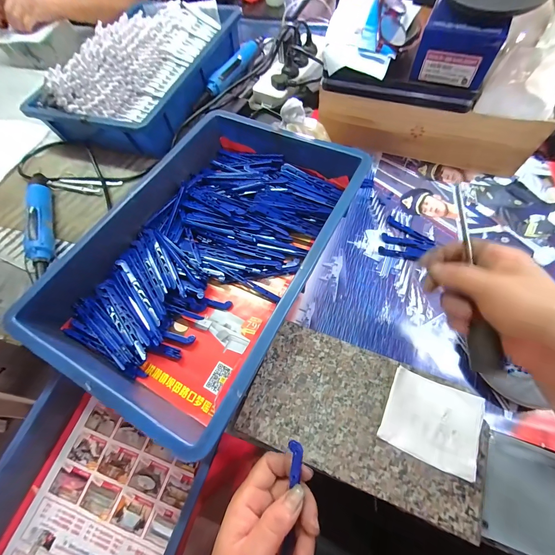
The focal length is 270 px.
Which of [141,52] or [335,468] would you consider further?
[141,52]

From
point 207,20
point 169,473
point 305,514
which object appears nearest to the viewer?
point 305,514

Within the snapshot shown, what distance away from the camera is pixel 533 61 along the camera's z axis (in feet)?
1.017

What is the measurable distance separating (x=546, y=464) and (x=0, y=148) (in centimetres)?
103.1

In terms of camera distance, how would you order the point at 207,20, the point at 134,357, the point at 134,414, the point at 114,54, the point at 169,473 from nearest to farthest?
the point at 134,414, the point at 134,357, the point at 169,473, the point at 114,54, the point at 207,20

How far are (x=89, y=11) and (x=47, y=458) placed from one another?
107.8cm

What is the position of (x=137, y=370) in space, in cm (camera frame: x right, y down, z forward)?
(-17.5, 11.8, 34.0)

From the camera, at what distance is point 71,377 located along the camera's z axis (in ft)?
0.896

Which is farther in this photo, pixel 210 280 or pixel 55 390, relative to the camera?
pixel 55 390

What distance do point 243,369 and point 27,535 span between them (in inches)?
19.04

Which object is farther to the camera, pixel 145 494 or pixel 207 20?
pixel 207 20

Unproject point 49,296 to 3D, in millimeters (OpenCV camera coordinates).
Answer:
(-281, 24, 341)

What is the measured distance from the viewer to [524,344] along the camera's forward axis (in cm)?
18.9

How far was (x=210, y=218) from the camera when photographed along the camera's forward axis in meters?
0.423

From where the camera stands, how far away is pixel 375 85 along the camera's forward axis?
38.4cm

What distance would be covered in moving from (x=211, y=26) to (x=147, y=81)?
0.222 metres

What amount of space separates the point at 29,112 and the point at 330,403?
0.739 meters

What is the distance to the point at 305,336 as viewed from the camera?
0.325 meters

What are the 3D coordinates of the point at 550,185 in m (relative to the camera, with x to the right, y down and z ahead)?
(0.444, -0.148, 0.421)

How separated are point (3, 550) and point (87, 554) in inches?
5.16

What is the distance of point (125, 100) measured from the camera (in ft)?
1.874

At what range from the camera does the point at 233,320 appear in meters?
0.360

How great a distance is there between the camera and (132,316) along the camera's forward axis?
1.155 ft
